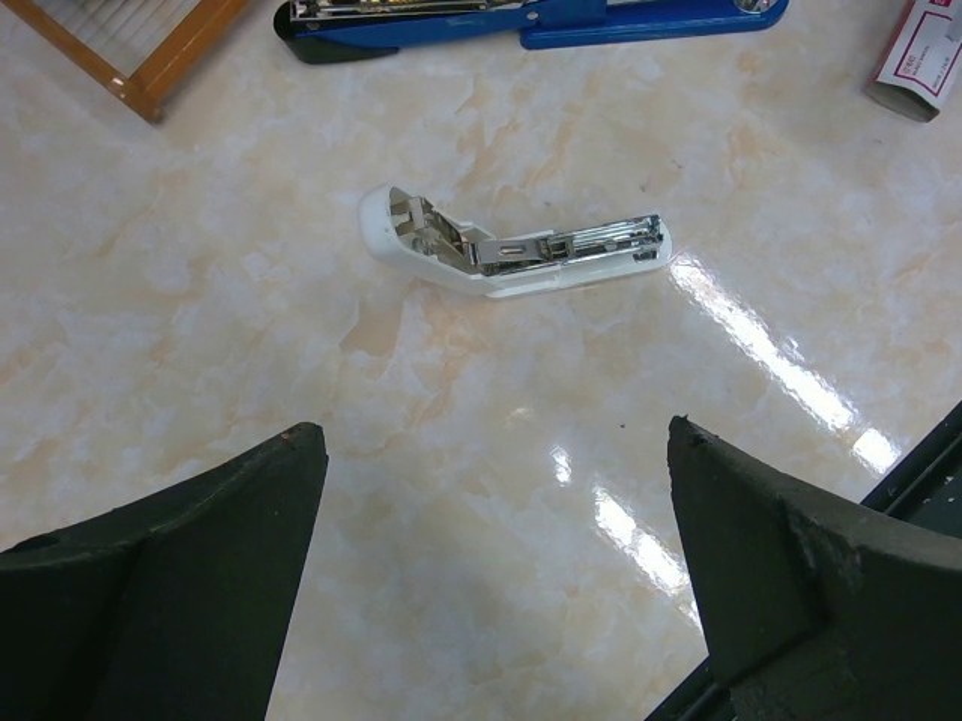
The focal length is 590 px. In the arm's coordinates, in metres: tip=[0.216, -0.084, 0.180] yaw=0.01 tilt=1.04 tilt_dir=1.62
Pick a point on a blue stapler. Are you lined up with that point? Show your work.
Blue stapler: at (325, 30)
Going straight down, the gripper lands at: (520, 450)
Gap right in the picture ≈ -0.103 m
Gap up in the picture ≈ 0.230 m
Picture right, in the arm's axes = (cos(yaw), sin(yaw)) = (cos(0.01), sin(0.01)) = (1.000, 0.010)
Picture up, in the arm's axes = (-sin(yaw), cos(yaw)) = (-0.010, 1.000)
Move = gap right × picture right + gap up × picture up = -0.103 × (1.000, 0.010) + 0.230 × (-0.010, 1.000) = (-0.105, 0.229) m
New position = tip + move = (0.216, -0.084) + (-0.105, 0.229) = (0.111, 0.145) m
Length of the move = √((-0.105)² + 0.229²) = 0.252 m
Lined up (within 0.02 m)? 0.252 ≥ 0.02, so no
